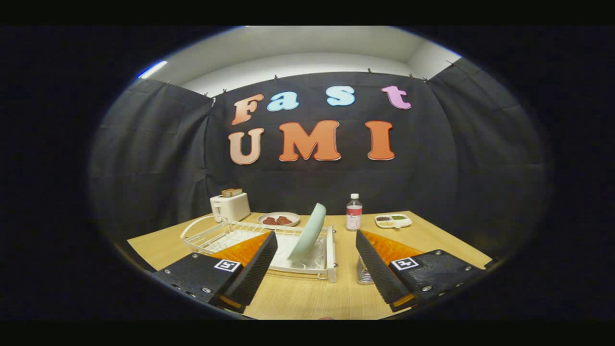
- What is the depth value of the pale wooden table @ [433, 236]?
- Around 40.5 centimetres.
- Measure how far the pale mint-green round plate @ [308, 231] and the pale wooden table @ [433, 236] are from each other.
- Around 47.4 centimetres.
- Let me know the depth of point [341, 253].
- Around 40.1 centimetres.
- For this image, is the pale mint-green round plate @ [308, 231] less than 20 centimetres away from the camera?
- No.
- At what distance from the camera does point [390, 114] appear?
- Around 74.9 centimetres.
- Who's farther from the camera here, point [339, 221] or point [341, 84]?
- Point [341, 84].
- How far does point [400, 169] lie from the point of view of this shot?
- Around 74.7 centimetres.
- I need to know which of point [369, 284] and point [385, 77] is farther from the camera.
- Point [385, 77].
